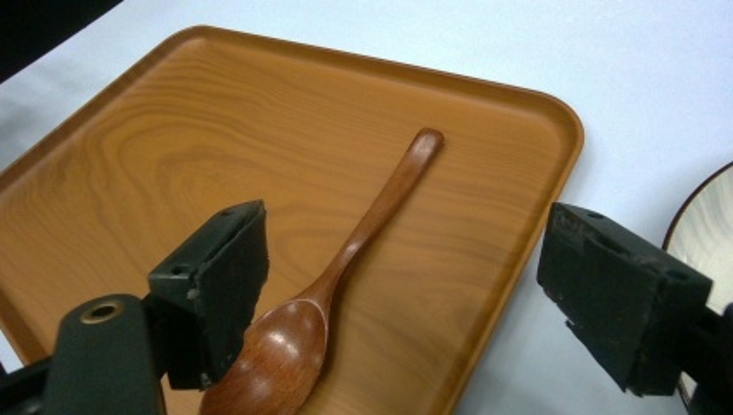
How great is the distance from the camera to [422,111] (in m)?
0.238

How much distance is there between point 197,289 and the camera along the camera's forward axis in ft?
0.217

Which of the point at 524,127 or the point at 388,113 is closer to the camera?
the point at 524,127

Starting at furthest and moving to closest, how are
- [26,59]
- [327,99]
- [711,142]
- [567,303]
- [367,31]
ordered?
[26,59] → [367,31] → [327,99] → [711,142] → [567,303]

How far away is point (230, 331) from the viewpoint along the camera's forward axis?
7.7cm

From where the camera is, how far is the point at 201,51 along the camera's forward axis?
1.185 feet

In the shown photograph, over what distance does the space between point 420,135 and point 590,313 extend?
15.3 cm

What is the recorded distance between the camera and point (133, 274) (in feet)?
0.727

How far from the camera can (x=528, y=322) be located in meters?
0.156

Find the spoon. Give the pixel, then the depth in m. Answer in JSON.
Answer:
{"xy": [346, 260], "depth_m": 0.187}

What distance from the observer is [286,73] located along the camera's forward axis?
0.301 m

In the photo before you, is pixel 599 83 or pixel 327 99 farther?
pixel 327 99

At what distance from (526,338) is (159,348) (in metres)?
0.137

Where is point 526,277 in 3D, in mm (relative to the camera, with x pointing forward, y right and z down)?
(166, 72, 31)

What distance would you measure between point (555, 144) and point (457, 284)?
95mm

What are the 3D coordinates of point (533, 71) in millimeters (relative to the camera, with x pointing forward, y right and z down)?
(238, 107, -87)

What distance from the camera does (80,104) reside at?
36.6 centimetres

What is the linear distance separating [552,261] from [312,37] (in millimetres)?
300
